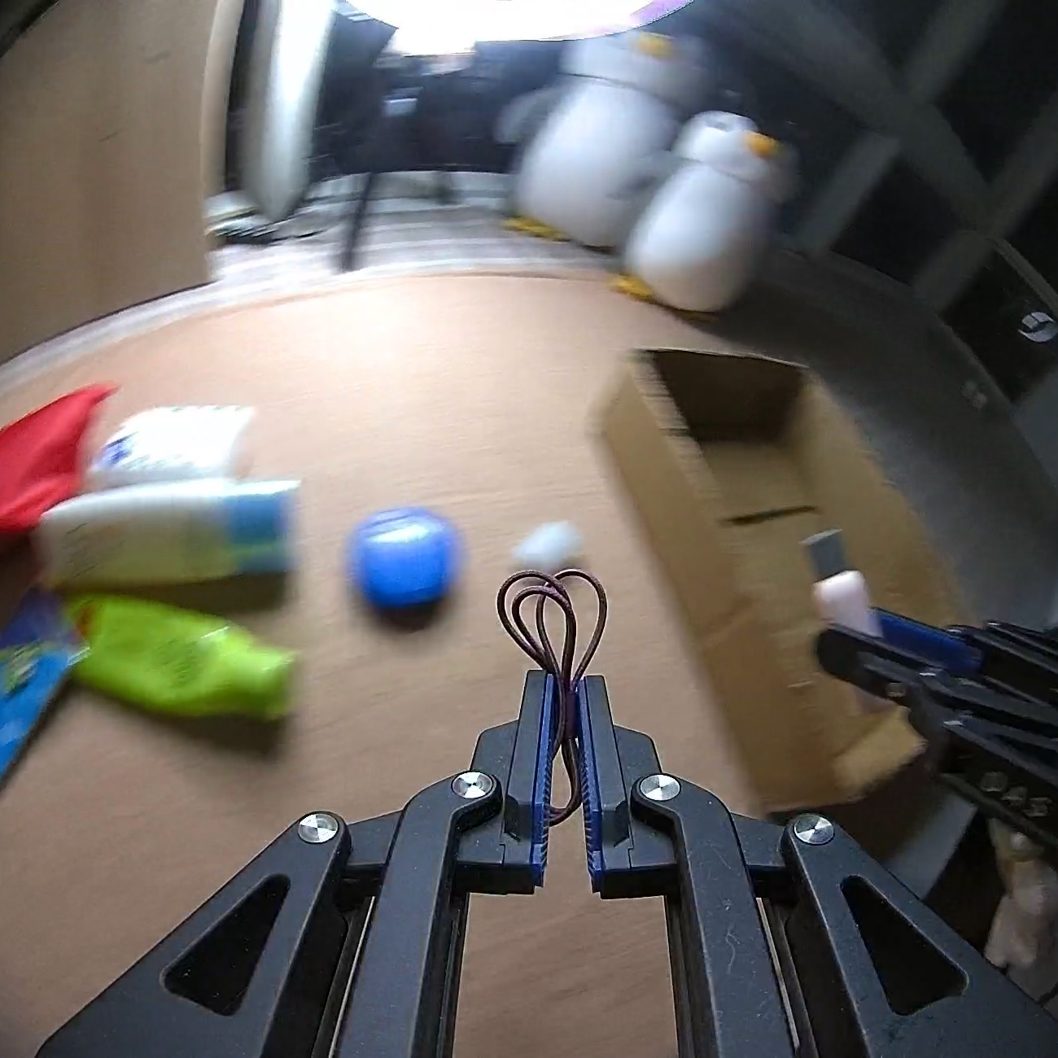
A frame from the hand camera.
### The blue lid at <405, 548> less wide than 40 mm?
Nope.

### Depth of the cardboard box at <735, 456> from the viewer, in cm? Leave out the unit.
36.6

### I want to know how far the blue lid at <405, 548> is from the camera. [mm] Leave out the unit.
237

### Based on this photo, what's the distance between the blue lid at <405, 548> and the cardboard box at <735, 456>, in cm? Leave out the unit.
25.6

